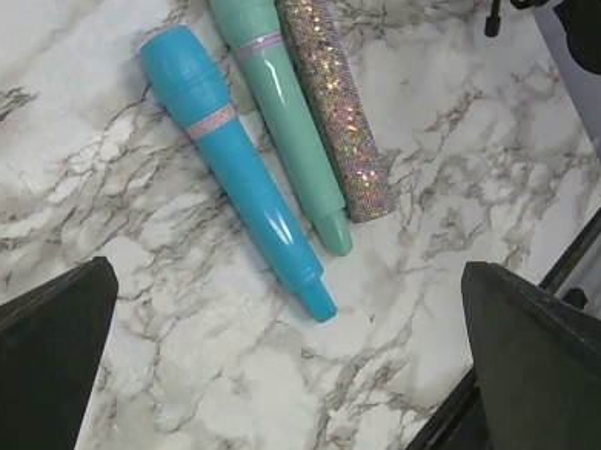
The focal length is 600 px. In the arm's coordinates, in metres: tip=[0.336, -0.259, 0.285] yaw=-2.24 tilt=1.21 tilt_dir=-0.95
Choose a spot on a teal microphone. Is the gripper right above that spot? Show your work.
Teal microphone: pixel (243, 9)
Spot straight below the gripper: (55, 321)
Offset right in the image ≈ 0.096 m
Offset up in the image ≈ 0.217 m
Image right, in the arm's axes = (cos(yaw), sin(yaw)) = (cos(-2.24), sin(-2.24)) = (-0.620, -0.784)
Image up, in the arm's axes = (-sin(yaw), cos(yaw)) = (0.784, -0.620)
Move = offset right * image right + offset up * image up = 0.096 * (-0.620, -0.784) + 0.217 * (0.784, -0.620) = (0.111, -0.210) m
New position = tip + move = (0.336, -0.259) + (0.111, -0.210) = (0.447, -0.469) m
Length of the move = sqrt(0.111^2 + (-0.210)^2) = 0.238 m
Lined up (within 0.02 m)? 0.238 >= 0.02, so no
